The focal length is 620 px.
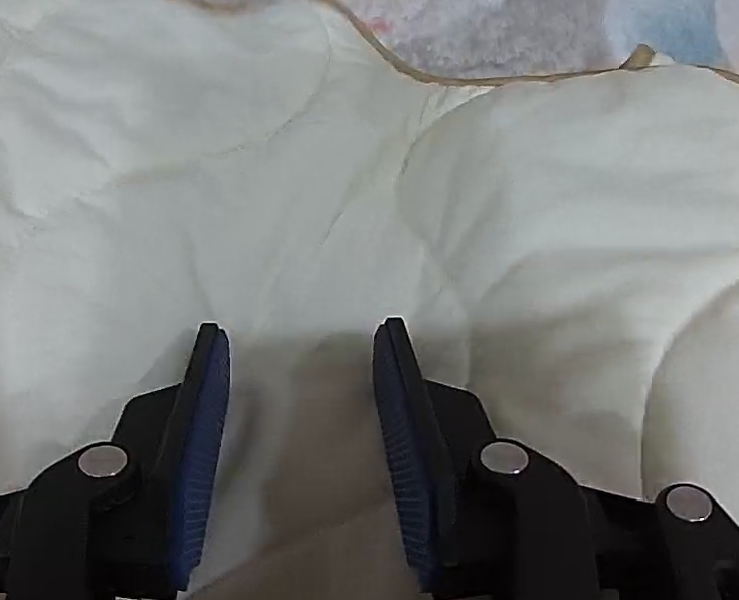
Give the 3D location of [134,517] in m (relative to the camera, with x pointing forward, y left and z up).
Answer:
(0.072, 0.029, -0.029)

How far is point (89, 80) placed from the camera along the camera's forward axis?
5.86 inches

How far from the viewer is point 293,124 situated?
0.150 m

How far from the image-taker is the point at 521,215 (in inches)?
5.26

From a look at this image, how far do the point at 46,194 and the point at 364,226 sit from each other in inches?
3.08

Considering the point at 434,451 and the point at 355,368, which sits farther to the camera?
the point at 355,368

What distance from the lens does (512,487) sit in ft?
0.254

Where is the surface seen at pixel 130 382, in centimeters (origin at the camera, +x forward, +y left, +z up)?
(12.2, 4.8, -1.8)

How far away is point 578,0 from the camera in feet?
0.712

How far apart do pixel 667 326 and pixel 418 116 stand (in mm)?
79

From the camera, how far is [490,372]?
12.4cm

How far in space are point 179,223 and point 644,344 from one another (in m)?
0.105

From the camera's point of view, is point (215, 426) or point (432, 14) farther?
point (432, 14)

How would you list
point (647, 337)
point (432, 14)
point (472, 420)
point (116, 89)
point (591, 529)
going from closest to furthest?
point (591, 529)
point (472, 420)
point (647, 337)
point (116, 89)
point (432, 14)

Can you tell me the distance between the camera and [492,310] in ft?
0.424

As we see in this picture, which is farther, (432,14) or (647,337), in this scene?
(432,14)

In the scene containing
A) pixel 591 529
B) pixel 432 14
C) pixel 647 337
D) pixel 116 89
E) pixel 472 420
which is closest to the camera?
pixel 591 529

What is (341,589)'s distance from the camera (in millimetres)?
99

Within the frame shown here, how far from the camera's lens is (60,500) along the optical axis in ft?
0.225

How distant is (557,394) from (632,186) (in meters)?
0.052

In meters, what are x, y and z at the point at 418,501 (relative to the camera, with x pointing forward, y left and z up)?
(0.083, -0.007, -0.028)

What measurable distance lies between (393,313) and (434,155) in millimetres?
41

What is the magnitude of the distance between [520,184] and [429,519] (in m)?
0.083
